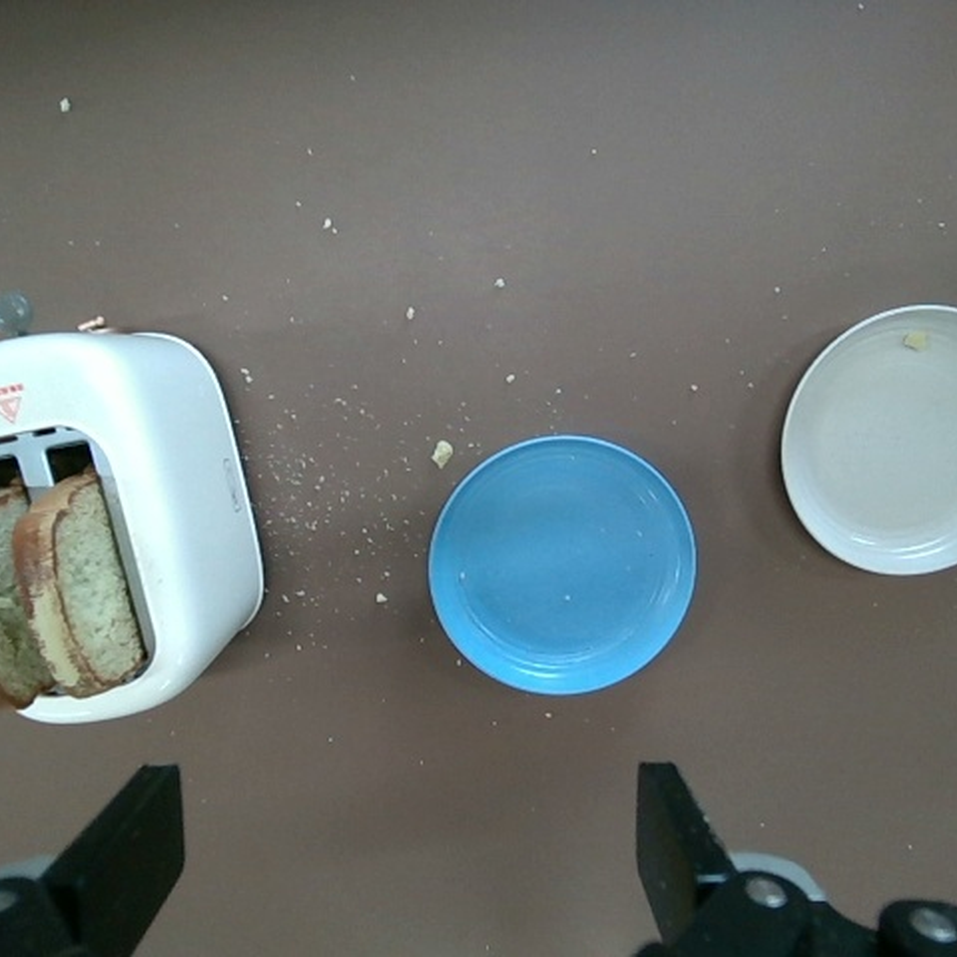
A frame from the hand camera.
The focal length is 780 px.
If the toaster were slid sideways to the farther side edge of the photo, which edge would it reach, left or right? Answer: Right
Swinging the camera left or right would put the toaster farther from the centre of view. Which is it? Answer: Right
